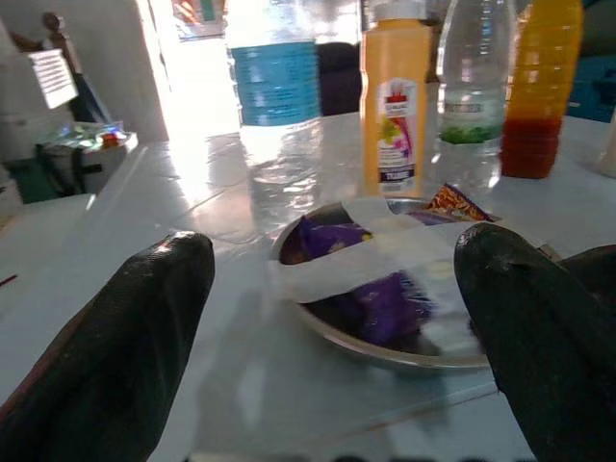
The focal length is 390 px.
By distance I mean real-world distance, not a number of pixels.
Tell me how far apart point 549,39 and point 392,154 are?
0.19 meters

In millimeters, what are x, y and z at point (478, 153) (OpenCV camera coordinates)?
(154, -67, 356)

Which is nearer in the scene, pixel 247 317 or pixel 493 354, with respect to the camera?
pixel 493 354

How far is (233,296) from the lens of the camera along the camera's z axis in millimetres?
264

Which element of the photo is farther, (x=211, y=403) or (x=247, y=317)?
(x=247, y=317)

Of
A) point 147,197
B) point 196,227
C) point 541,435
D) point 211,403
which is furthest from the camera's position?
point 147,197

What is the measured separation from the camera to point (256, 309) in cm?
24.8

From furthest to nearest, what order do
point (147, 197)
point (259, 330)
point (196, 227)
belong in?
point (147, 197) > point (196, 227) > point (259, 330)

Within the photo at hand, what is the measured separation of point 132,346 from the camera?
60 mm

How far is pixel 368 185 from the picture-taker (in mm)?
352

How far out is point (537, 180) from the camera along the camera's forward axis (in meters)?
0.41

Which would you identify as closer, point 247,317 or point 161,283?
point 161,283

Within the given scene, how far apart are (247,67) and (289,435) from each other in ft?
0.73

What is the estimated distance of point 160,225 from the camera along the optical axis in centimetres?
39.5

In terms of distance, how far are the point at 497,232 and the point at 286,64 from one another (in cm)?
21.7

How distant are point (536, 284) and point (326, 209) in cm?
21.1

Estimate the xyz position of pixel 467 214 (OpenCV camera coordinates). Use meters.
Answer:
(0.104, -0.009, 0.259)

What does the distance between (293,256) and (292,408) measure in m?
0.09

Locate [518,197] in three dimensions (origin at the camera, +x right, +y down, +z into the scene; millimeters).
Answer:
(200, -28, 375)

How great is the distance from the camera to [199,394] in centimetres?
19.2

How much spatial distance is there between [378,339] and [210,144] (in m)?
0.59

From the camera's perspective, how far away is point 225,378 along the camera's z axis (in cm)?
19.9

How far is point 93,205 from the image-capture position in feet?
1.54
